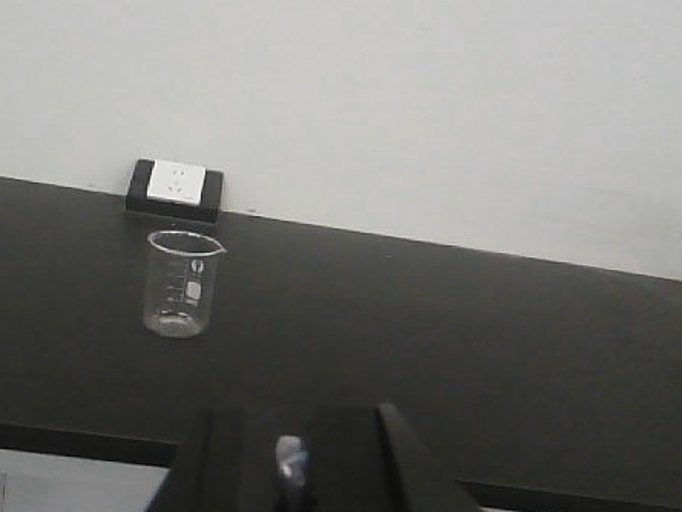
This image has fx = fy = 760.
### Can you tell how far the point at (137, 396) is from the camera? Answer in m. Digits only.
0.649

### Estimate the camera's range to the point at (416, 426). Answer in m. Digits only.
0.702

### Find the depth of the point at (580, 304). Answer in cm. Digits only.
116.2

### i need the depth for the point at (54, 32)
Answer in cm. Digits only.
116.7

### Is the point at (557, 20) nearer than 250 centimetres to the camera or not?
Yes

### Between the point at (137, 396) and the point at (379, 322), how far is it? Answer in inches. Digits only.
14.2

